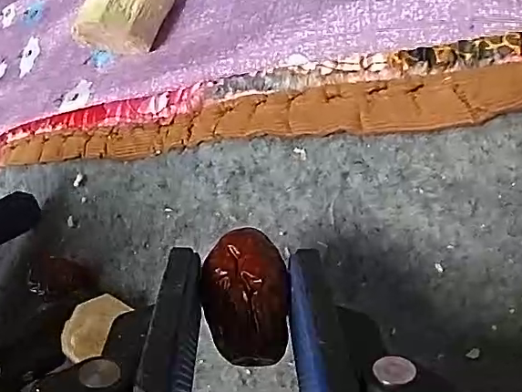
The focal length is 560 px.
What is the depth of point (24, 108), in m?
0.293
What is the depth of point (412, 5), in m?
0.161
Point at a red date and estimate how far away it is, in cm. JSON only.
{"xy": [247, 285], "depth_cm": 11.2}
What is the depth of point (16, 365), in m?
0.154
